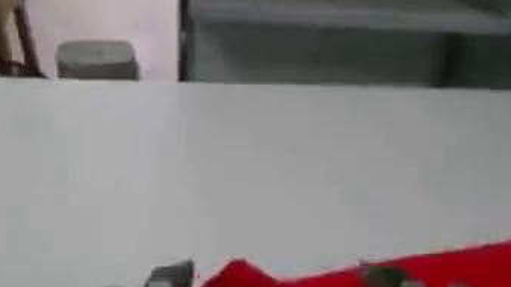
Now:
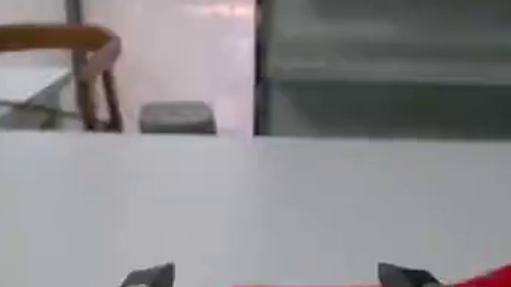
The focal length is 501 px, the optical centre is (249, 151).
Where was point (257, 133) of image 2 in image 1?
[184, 77]
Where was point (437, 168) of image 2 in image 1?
[361, 114]
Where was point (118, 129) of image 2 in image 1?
[38, 73]
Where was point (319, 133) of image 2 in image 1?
[242, 74]
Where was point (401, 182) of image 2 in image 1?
[329, 127]
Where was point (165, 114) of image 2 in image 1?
[84, 55]
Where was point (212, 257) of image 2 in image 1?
[159, 204]
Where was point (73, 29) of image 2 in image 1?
out of view
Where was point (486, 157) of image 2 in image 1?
[402, 103]
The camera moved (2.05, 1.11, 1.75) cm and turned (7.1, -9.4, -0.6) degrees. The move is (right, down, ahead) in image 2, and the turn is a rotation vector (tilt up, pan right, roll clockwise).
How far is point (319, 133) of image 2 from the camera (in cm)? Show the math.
In image 1: (242, 74)
Lens distortion: small
With the camera's turn undone = (242, 74) rotated by (-7.1, 9.4, 0.6) degrees = (325, 137)
Shift in x = 325 - 319 = 6 px, too small to triangulate
Depth ≈ 170.3 cm
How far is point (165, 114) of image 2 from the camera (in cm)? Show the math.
In image 1: (84, 55)
Lens distortion: small
With the camera's turn undone = (84, 55) rotated by (-7.1, 9.4, 0.6) degrees = (174, 120)
Shift in x = 174 - 165 = 9 px, too small to triangulate
Depth ≈ 168.6 cm
